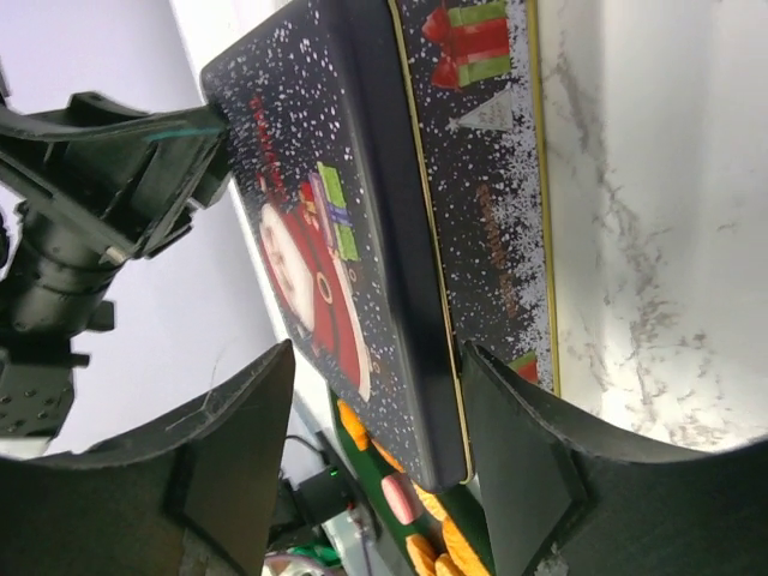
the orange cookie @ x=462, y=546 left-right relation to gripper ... Right.
